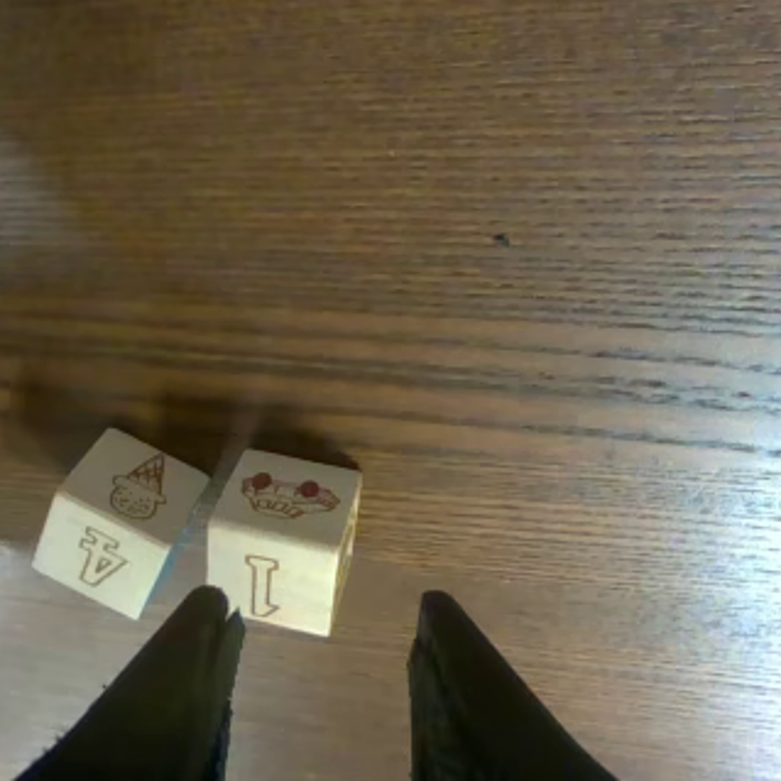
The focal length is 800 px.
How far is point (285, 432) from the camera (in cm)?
19.9
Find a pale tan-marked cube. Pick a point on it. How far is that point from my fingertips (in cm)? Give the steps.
Where the fingertips would meet: pixel (314, 629), depth ≈ 9.5 cm
Pale tan-marked cube: pixel (123, 500), depth ≈ 19.0 cm
Ahead = object depth - fingertip depth = 19.0 - 9.5 = 9.5 cm
Right of the fingertips ≈ -4.6 cm
Down from the fingertips ≈ 0.4 cm
Total distance = √(ahead² + right² + down²) = √(9.5² + (-4.6)² + 0.4²) = 10.6 cm
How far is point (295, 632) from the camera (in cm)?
23.0
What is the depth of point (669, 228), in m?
0.16
